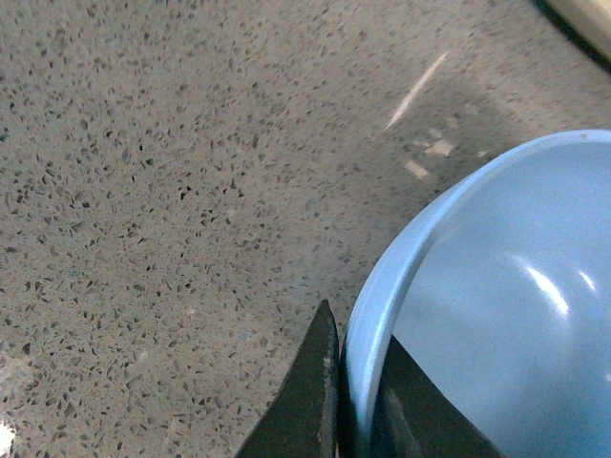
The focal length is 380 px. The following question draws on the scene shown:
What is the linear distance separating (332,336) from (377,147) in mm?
103

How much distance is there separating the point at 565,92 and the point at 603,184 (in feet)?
0.39

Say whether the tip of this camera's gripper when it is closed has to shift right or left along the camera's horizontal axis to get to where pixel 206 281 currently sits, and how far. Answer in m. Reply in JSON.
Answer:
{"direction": "left", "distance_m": 0.044}

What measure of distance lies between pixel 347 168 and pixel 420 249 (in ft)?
0.30

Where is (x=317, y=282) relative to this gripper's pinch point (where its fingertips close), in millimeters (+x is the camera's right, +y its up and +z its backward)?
(-4, 3, -44)

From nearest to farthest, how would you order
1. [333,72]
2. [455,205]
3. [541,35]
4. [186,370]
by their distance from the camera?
[455,205], [186,370], [333,72], [541,35]

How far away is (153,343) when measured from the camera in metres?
0.13

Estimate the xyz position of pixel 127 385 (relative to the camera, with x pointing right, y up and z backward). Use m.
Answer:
(-0.058, -0.049, -0.123)

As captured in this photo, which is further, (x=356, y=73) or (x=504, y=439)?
(x=356, y=73)

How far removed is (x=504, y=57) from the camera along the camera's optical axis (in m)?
0.19

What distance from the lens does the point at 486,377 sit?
0.441 ft

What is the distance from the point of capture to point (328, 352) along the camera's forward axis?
7.6 centimetres

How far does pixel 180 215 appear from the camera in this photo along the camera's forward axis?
0.14 m

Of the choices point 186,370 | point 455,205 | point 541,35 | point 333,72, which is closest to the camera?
point 455,205

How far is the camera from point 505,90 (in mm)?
189

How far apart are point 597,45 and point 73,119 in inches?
9.26

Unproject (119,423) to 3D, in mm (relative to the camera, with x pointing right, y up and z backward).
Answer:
(-59, -60, -121)

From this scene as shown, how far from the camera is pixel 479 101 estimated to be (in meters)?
0.18

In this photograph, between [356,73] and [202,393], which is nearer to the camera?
[202,393]

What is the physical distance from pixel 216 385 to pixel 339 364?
7.0 centimetres

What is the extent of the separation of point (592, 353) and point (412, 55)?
0.468ft

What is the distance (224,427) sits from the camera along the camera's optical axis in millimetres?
129

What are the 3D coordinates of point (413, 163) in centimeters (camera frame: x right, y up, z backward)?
(4.7, 3.1, -16.6)

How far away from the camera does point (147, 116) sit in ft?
0.44

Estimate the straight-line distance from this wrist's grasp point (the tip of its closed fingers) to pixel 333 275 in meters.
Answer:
0.05

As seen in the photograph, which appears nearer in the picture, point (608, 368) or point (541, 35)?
point (608, 368)

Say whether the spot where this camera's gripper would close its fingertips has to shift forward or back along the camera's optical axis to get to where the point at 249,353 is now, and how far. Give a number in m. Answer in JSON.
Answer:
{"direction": "forward", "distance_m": 0.033}
